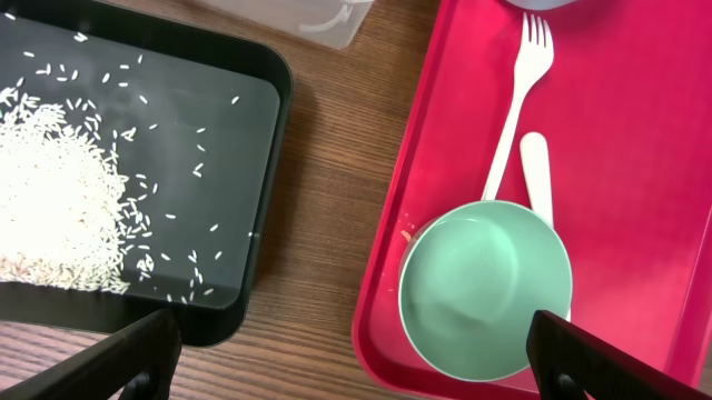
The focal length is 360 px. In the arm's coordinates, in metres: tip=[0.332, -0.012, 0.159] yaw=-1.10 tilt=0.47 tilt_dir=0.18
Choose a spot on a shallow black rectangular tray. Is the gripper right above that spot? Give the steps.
Shallow black rectangular tray: pixel (48, 306)
Going straight down, the gripper lands at: (322, 244)
Error right in the image ≈ -0.170 m
Error up in the image ≈ -0.034 m
Image right, in the arm's axes = (cos(yaw), sin(yaw)) = (cos(-1.10), sin(-1.10)) = (0.454, -0.891)
Image up, in the arm's axes = (-sin(yaw), cos(yaw)) = (0.891, 0.454)
Move = error right × image right + error up × image up = -0.170 × (0.454, -0.891) + (-0.034) × (0.891, 0.454) = (-0.107, 0.136) m
Goal = tip + move = (0.332, -0.012) + (-0.107, 0.136) = (0.225, 0.124) m
Length of the move = √((-0.107)² + 0.136²) = 0.173 m
Lined up (within 0.02 m)? 0.173 ≥ 0.02, so no
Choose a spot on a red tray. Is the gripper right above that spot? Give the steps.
Red tray: pixel (619, 103)
Going straight down, the gripper lands at: (322, 244)
Error right in the image ≈ 0.243 m
Error up in the image ≈ 0.113 m
Image right, in the arm's axes = (cos(yaw), sin(yaw)) = (cos(-1.10), sin(-1.10)) = (0.454, -0.891)
Image up, in the arm's axes = (-sin(yaw), cos(yaw)) = (0.891, 0.454)
Move = error right × image right + error up × image up = 0.243 × (0.454, -0.891) + 0.113 × (0.891, 0.454) = (0.211, -0.165) m
Goal = tip + move = (0.332, -0.012) + (0.211, -0.165) = (0.543, -0.177) m
Length of the move = √(0.211² + (-0.165)²) = 0.268 m
Lined up (within 0.02 m)? 0.268 ≥ 0.02, so no
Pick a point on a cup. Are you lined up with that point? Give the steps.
Cup: pixel (485, 270)
Going straight down, the gripper lands at: (322, 244)
Error right in the image ≈ 0.124 m
Error up in the image ≈ -0.021 m
Image right, in the arm's axes = (cos(yaw), sin(yaw)) = (cos(-1.10), sin(-1.10)) = (0.454, -0.891)
Image up, in the arm's axes = (-sin(yaw), cos(yaw)) = (0.891, 0.454)
Move = error right × image right + error up × image up = 0.124 × (0.454, -0.891) + (-0.021) × (0.891, 0.454) = (0.038, -0.120) m
Goal = tip + move = (0.332, -0.012) + (0.038, -0.120) = (0.370, -0.132) m
Length of the move = √(0.038² + (-0.120)²) = 0.126 m
Lined up (within 0.02 m)? 0.126 ≥ 0.02, so no
